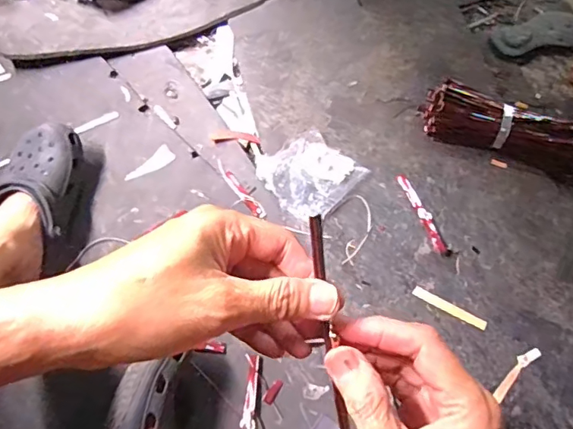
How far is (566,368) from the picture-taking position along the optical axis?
0.628 m

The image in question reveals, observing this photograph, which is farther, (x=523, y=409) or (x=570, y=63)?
(x=570, y=63)

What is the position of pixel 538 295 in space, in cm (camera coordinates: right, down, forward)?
(33.7, 10.8, 67.1)

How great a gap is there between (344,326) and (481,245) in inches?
19.64

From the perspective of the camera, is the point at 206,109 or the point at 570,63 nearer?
the point at 206,109

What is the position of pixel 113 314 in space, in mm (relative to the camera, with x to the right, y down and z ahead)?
(-75, 43, 223)

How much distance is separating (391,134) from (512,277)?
28.6 cm

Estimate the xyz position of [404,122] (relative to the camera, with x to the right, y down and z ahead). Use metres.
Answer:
(0.195, -0.152, 0.824)

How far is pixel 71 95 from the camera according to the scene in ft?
2.678

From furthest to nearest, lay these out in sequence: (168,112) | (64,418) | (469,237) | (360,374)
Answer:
(168,112) → (469,237) → (64,418) → (360,374)

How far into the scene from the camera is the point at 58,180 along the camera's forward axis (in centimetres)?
68.2

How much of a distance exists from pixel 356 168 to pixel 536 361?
355 millimetres

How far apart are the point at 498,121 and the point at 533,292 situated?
269 millimetres

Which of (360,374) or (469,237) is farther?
(469,237)

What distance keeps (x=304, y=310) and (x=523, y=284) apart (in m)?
0.525

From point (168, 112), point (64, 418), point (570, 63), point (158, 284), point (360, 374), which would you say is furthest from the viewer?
point (570, 63)

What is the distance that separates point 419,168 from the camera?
0.778m

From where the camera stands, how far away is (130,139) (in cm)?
78.3

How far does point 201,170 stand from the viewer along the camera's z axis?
29.38 inches

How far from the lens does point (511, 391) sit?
622 millimetres

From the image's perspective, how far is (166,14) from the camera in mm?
940

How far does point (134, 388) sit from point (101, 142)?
397 mm

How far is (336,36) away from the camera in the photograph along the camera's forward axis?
0.891 metres
